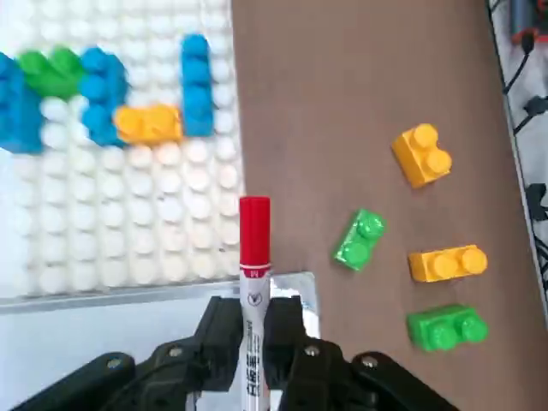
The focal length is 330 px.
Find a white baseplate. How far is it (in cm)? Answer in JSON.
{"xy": [98, 218], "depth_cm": 35.4}
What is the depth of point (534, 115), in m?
0.41
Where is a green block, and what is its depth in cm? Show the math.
Pixel: (366, 229)
Endpoints: (346, 266), (375, 213)
Apparent size = √((375 − 346)² + (266 − 213)²) = 60 px
Real size ≈ 6.2 cm
Distance = focal length × real size ÷ apparent size = 330 × 6.2 ÷ 60 = 34.1 cm
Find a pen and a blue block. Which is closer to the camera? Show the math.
Pen: at (253, 209), depth ≈ 12.9 cm
Blue block: at (21, 120), depth ≈ 33.9 cm
Comparison: 12.9 < 33.9
Answer: pen
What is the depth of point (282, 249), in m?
0.39
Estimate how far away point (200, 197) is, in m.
0.36
